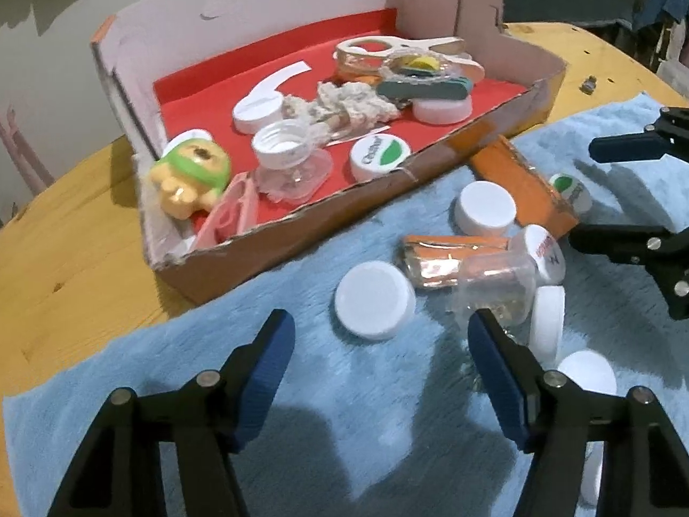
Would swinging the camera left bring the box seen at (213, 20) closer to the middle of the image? Yes
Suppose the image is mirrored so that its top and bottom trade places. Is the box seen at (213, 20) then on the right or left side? Left
